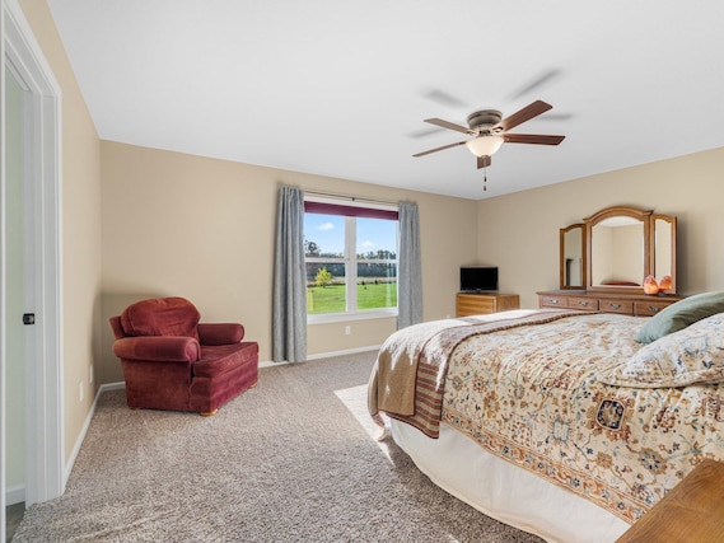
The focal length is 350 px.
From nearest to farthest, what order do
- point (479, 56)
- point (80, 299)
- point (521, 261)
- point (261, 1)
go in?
point (261, 1), point (479, 56), point (80, 299), point (521, 261)

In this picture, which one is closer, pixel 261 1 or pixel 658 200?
pixel 261 1

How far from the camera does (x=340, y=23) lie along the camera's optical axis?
182 cm

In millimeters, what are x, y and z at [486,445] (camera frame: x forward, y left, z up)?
(1654, -604, -840)

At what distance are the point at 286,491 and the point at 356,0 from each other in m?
2.50

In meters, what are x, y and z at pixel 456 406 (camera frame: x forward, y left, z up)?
(1.82, -0.50, -0.71)

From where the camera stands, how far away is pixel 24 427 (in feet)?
6.27

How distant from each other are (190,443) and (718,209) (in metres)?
5.25

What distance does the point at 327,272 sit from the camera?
492 centimetres

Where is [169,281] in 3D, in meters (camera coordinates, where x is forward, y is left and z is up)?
(3.82, 2.03, -0.11)

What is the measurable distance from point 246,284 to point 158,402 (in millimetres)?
1610

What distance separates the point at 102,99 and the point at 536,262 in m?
5.29

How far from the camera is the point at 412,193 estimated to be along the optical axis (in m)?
5.42

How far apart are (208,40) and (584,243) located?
4.67 metres

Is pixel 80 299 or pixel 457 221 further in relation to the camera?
pixel 457 221

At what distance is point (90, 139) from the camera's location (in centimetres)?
306

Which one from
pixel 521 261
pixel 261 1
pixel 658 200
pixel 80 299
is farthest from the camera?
pixel 521 261

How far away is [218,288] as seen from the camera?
4074 millimetres

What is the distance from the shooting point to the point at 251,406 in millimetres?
3092

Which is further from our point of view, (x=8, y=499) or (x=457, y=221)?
(x=457, y=221)

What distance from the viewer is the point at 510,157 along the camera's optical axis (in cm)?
379

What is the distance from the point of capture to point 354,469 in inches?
81.5

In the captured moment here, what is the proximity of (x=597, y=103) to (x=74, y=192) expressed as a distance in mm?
3730
